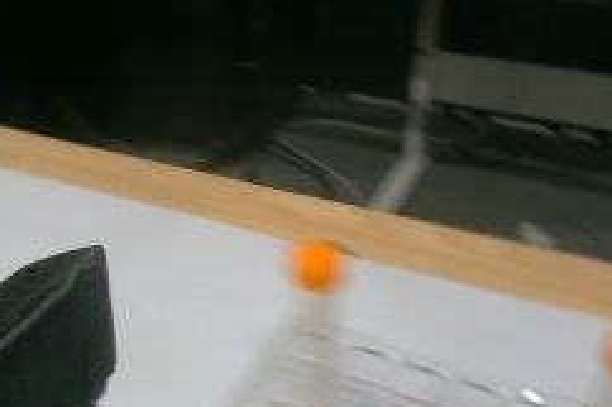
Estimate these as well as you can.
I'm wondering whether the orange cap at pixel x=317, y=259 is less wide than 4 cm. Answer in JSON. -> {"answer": true}
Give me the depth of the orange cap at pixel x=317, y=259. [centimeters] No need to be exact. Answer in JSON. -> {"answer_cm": 22}
